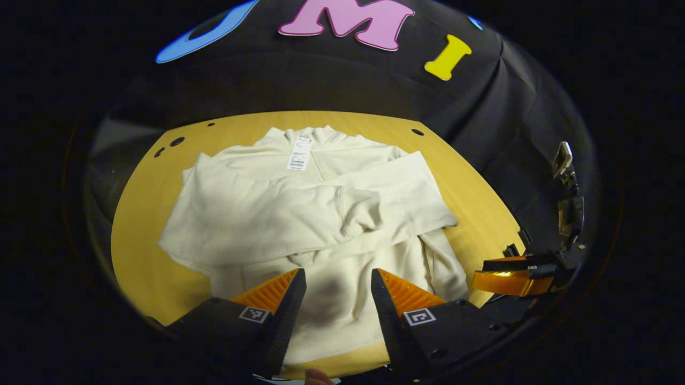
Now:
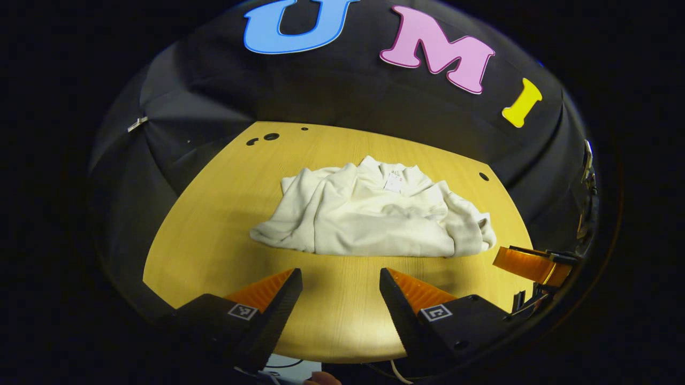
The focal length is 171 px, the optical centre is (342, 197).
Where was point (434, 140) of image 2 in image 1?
[352, 105]
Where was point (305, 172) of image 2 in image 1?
[201, 158]
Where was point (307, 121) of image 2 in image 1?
[214, 116]
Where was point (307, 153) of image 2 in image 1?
[213, 145]
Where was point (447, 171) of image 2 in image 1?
[373, 131]
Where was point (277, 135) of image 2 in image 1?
[183, 138]
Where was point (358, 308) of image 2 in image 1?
hidden
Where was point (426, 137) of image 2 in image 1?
[341, 104]
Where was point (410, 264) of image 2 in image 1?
hidden
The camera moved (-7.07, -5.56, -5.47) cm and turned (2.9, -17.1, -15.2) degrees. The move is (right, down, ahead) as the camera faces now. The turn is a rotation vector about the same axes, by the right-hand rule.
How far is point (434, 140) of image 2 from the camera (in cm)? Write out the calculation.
Match in image 1: (352, 105)
Lens distortion: too large to triangulate
Estimated depth: about 54.2 cm
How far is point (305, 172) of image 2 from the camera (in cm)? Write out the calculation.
Match in image 1: (201, 158)
Lens distortion: too large to triangulate
Estimated depth: about 34.0 cm
